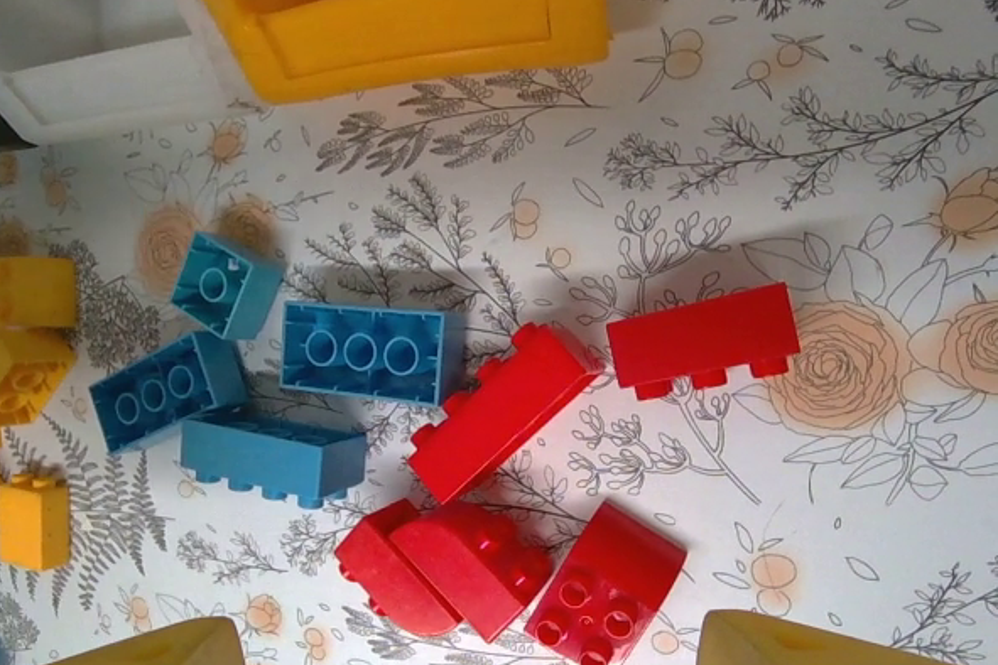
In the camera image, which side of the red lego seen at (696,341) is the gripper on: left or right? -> left
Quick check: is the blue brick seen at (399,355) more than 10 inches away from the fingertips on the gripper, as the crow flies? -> No
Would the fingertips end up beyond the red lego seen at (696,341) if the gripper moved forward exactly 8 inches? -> Yes
